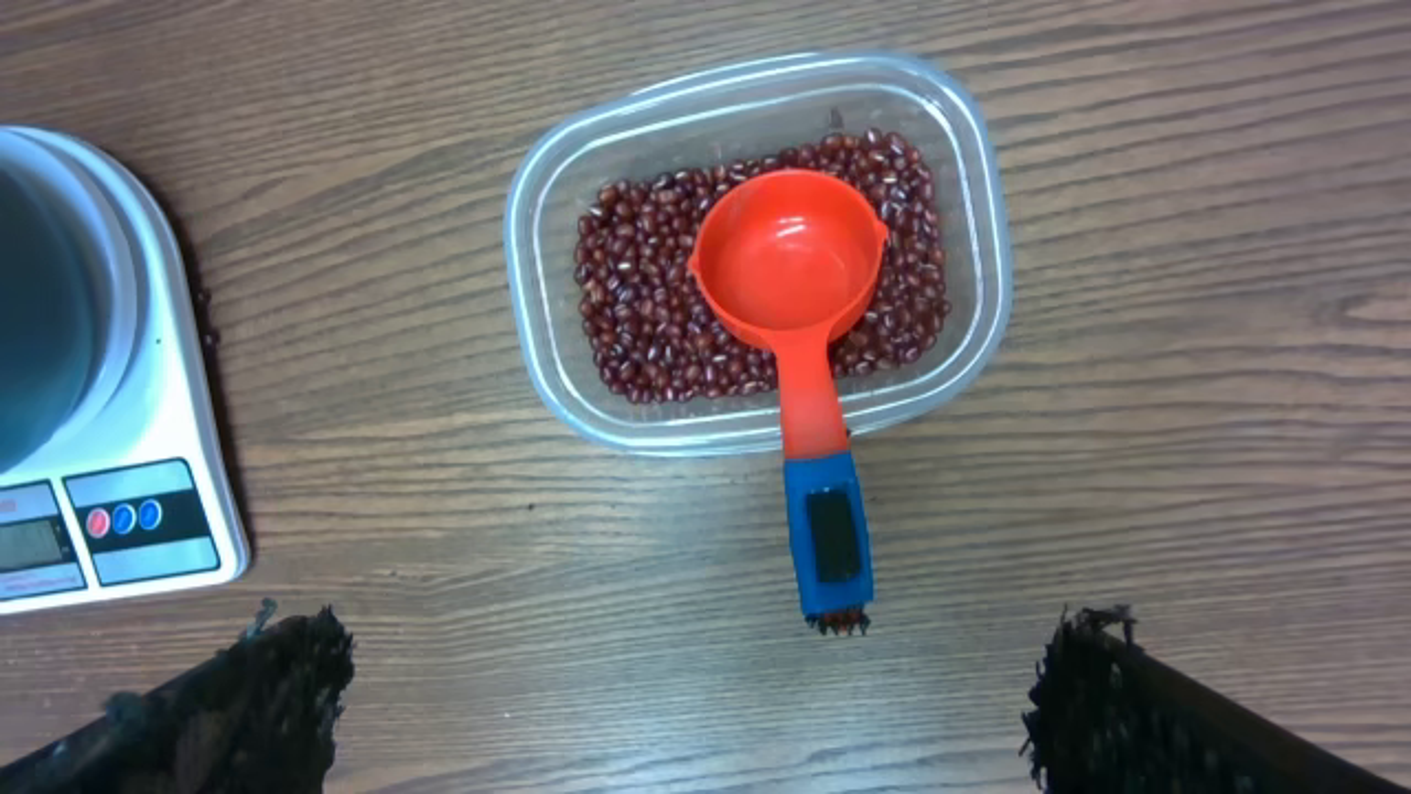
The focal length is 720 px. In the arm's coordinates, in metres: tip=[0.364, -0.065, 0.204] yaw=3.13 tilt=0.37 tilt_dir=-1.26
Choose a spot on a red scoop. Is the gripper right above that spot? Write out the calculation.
Red scoop: pixel (788, 252)
Going straight down, the gripper lands at: (764, 439)
Offset right in the picture ≈ 0.010 m
Offset up in the picture ≈ 0.075 m
Picture right, in the arm's axes = (cos(yaw), sin(yaw)) = (cos(3.13), sin(3.13)) = (-1.000, 0.012)
Picture up, in the arm's axes = (-sin(yaw), cos(yaw)) = (-0.012, -1.000)
Move = offset right × picture right + offset up × picture up = 0.010 × (-1.000, 0.012) + 0.075 × (-0.012, -1.000) = (-0.011, -0.075) m
Goal = tip + move = (0.364, -0.065) + (-0.011, -0.075) = (0.353, -0.140) m
Length of the move = √((-0.011)² + (-0.075)²) = 0.076 m
Lined up (within 0.02 m)? 0.076 ≥ 0.02, so no
